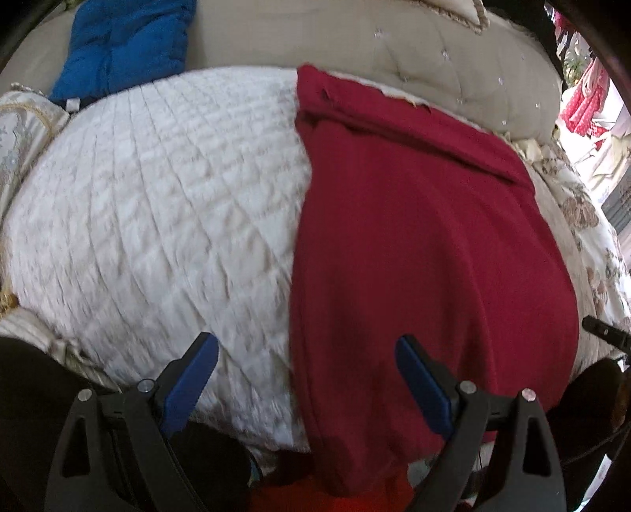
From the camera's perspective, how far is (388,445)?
3.92 inches

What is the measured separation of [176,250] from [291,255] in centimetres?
8.0

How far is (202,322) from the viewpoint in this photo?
0.429 ft

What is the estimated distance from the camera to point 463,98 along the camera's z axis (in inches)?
15.09

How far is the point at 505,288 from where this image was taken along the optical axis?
15.6 cm

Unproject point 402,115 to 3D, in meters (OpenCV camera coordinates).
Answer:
(0.135, -0.214, 0.266)

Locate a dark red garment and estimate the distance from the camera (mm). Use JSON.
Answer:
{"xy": [414, 244], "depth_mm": 158}

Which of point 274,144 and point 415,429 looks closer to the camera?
point 415,429

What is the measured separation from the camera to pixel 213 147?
212 mm

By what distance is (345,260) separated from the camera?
0.485 ft

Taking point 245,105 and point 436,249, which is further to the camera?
point 245,105

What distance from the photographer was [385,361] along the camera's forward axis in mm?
121

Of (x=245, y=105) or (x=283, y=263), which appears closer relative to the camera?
(x=283, y=263)

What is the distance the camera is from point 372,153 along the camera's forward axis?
8.24 inches

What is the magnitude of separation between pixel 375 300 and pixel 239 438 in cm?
11.3

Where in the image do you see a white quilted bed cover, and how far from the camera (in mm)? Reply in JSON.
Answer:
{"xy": [157, 205], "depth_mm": 167}

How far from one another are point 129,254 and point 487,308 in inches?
10.71

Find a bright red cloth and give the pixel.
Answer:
[335,500]

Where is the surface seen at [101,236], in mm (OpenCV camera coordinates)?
(-169, -27, 147)

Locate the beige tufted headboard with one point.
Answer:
(453, 54)

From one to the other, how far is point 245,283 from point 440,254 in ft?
0.444
